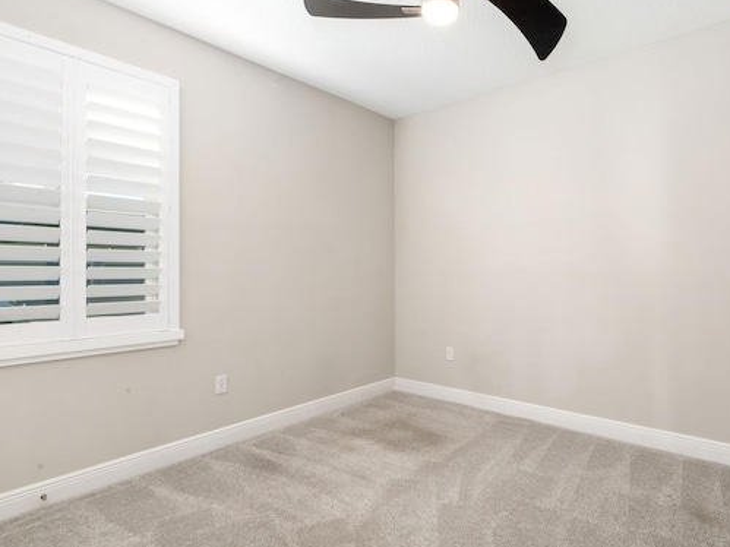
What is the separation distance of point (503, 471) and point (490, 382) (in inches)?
42.9

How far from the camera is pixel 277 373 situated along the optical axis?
317cm

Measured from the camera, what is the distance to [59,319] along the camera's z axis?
2.25 meters

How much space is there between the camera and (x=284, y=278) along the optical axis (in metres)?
3.22

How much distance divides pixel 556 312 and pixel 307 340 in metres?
1.87

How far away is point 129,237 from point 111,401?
0.88 meters

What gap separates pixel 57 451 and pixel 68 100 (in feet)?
5.69

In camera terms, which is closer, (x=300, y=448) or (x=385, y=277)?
(x=300, y=448)

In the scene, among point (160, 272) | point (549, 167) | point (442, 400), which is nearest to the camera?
point (160, 272)

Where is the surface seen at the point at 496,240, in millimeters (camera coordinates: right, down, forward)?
(1060, -263, 3391)

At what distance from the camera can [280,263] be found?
126 inches

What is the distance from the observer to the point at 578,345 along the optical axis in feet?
9.68

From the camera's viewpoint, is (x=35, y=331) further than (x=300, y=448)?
No

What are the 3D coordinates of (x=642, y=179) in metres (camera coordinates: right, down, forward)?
(1.79, -0.61, 2.65)

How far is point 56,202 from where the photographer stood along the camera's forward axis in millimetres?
2241

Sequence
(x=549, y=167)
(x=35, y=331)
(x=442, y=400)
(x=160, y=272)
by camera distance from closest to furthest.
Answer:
(x=35, y=331) → (x=160, y=272) → (x=549, y=167) → (x=442, y=400)

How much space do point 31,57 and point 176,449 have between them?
7.10ft

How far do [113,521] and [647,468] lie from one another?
9.01 feet

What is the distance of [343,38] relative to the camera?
2.66 meters

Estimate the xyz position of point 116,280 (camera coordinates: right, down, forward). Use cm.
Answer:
(-132, 4, 244)

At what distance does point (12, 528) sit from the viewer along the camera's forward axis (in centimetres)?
204

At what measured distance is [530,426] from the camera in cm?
304

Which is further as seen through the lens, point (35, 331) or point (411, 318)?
point (411, 318)
